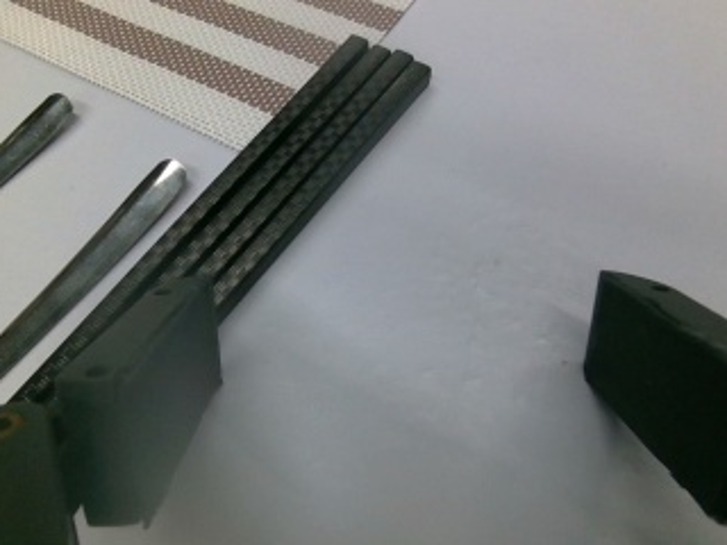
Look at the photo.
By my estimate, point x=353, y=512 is 90 mm from the camera.
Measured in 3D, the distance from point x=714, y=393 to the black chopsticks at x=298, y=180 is 91 mm.
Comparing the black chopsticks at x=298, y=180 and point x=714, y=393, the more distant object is the black chopsticks at x=298, y=180.
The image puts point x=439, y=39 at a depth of 149 mm.
